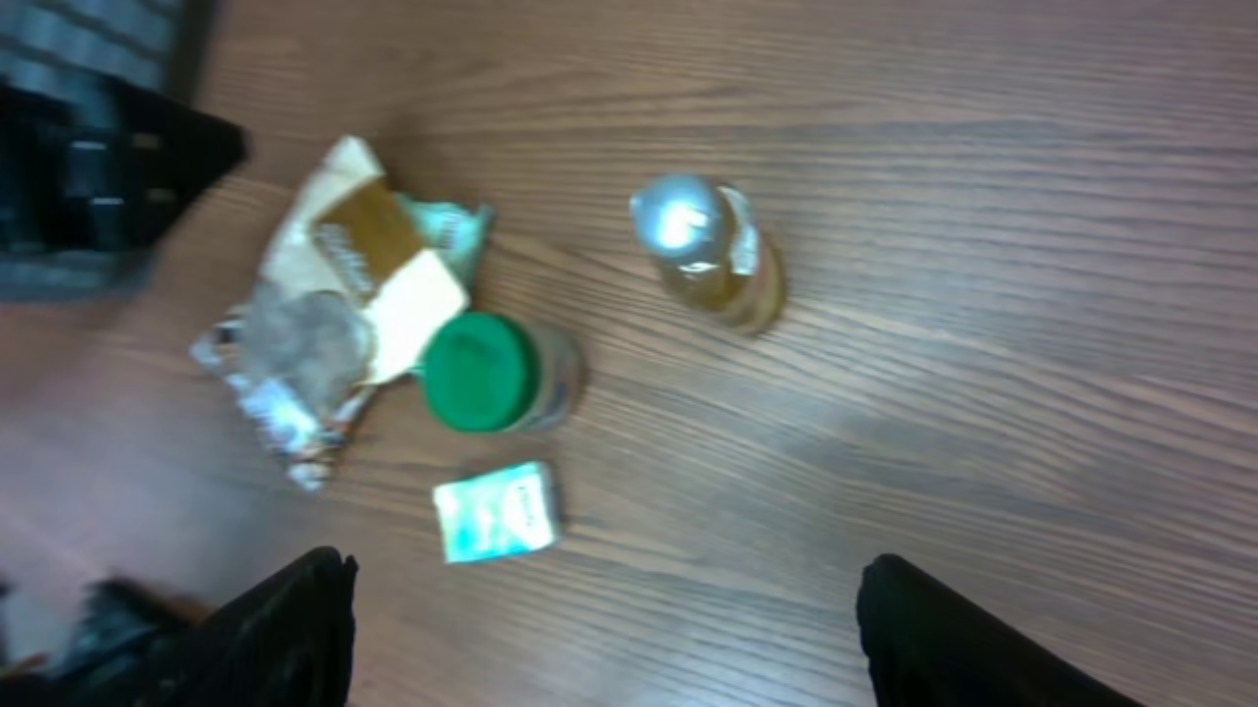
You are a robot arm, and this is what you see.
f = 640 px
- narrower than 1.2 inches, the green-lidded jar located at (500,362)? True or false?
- false
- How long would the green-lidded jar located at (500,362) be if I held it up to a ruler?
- 3.8 inches
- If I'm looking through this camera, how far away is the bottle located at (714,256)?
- 9.5 inches
